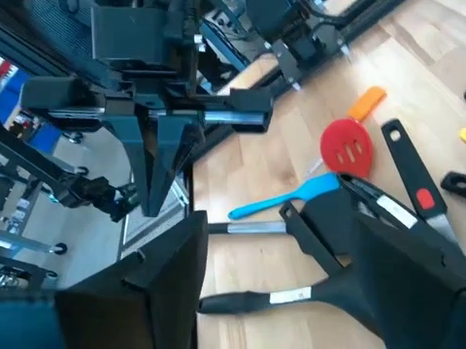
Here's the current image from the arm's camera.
Scanning the image right to left, which of the blue-handled spatula located at (273, 203) or the orange handle located at (367, 103) would the arm reach last? the blue-handled spatula
If the orange handle located at (367, 103) tows the blue-handled spatula located at (273, 203) behind it, which way is the pair heading in the image, right or left? right
